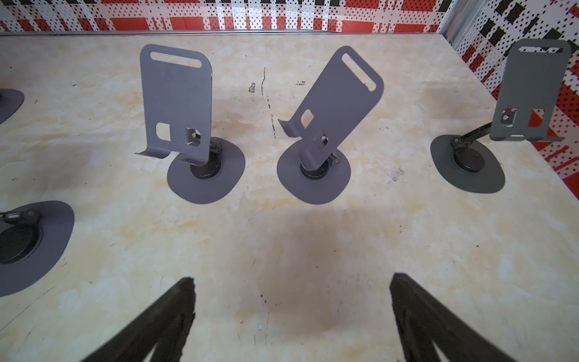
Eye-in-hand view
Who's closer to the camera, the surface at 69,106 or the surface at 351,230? The surface at 351,230
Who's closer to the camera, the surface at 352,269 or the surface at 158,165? The surface at 352,269
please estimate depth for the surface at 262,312 About 17.0 centimetres
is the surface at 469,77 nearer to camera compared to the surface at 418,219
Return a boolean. False
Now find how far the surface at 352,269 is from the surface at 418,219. About 9.0 centimetres
